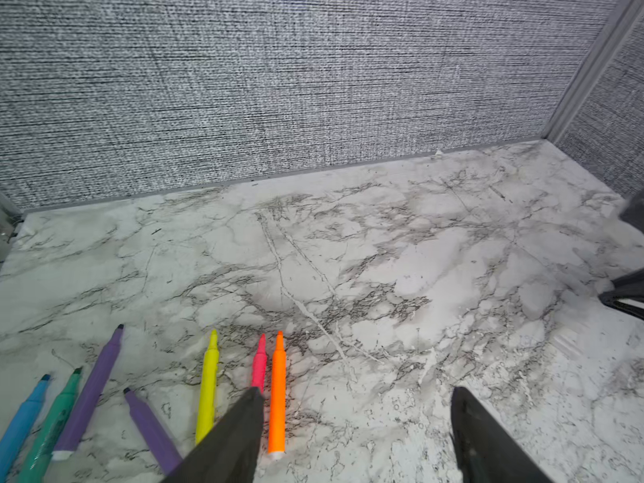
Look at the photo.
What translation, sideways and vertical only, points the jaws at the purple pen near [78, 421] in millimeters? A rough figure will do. Left by 266 millimetres; down by 170 millimetres.
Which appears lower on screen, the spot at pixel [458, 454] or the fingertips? The spot at pixel [458, 454].
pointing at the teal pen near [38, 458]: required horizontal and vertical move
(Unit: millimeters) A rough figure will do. Left by 285 millimetres; down by 180 millimetres.
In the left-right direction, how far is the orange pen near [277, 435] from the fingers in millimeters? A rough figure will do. Left by 77 millimetres.
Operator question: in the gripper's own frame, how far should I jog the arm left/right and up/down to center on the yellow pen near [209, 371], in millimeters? Left by 156 millimetres; down by 157 millimetres.
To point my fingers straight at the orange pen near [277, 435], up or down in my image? Down.
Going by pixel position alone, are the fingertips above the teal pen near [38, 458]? Yes.
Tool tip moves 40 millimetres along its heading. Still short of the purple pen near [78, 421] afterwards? Yes.
